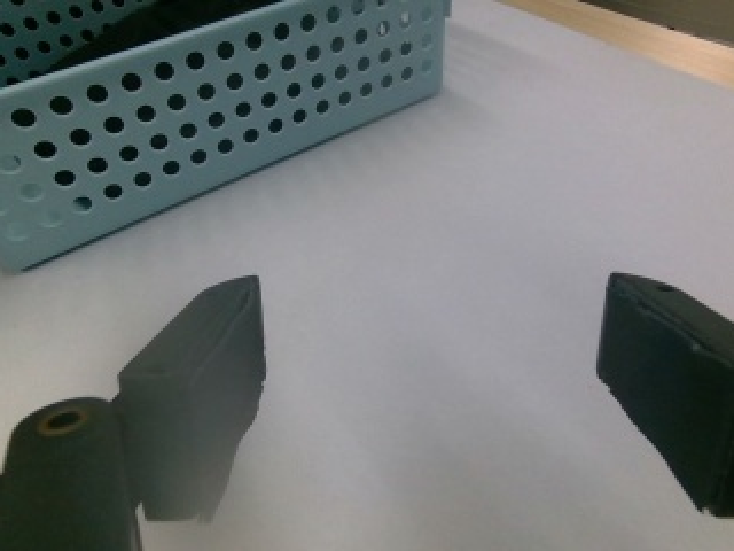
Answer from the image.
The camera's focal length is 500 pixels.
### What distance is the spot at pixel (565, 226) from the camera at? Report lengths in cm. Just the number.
23.0

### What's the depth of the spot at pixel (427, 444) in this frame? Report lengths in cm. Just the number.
16.8

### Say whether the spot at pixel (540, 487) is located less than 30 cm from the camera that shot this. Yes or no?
Yes

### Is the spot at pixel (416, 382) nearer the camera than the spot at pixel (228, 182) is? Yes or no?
Yes

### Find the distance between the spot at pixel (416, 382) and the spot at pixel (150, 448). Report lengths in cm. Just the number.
12.8

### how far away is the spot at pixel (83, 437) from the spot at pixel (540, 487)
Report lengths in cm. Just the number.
13.7

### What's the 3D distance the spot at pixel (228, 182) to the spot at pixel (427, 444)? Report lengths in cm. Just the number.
18.8

